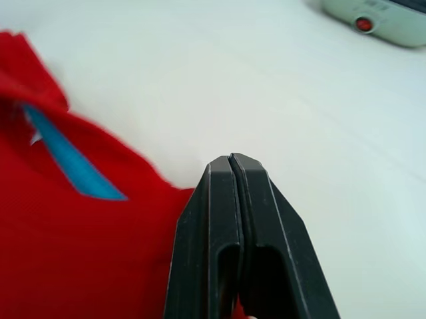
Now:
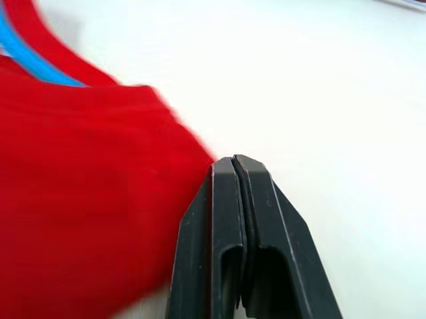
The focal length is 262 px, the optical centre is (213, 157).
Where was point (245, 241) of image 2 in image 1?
on the gripper
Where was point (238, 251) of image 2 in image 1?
on the gripper
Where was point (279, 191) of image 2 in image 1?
on the gripper
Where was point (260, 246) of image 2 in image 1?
on the gripper
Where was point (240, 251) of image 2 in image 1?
on the gripper
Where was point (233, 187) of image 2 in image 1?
on the gripper
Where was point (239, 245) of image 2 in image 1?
on the gripper
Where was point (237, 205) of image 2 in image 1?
on the gripper
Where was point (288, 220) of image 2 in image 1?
on the gripper
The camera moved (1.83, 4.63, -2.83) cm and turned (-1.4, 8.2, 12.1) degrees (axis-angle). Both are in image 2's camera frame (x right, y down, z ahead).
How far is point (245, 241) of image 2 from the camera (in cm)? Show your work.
In image 1: it moves with the camera, so can't triangulate
Depth by eye ~ 5.8 cm
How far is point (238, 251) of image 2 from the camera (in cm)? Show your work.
In image 1: it moves with the camera, so can't triangulate
Depth by eye ~ 5.5 cm
